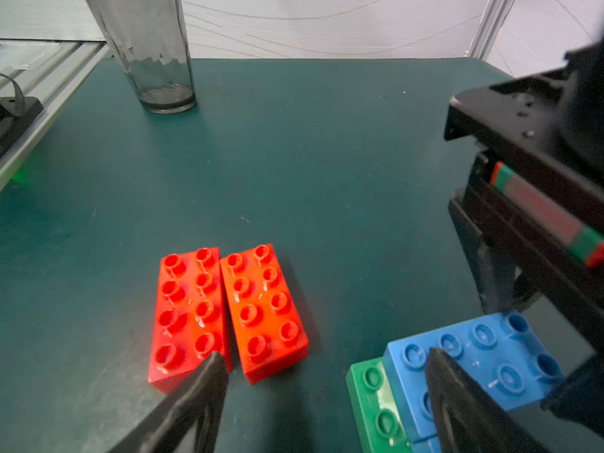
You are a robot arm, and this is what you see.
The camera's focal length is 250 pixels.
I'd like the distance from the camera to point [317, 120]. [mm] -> about 304mm
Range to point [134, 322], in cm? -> about 15.0cm
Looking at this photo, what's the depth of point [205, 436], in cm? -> about 8.3cm
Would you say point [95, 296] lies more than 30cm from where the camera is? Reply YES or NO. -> NO
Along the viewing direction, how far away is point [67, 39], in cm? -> about 43.8cm
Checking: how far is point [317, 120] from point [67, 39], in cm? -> about 46.0cm
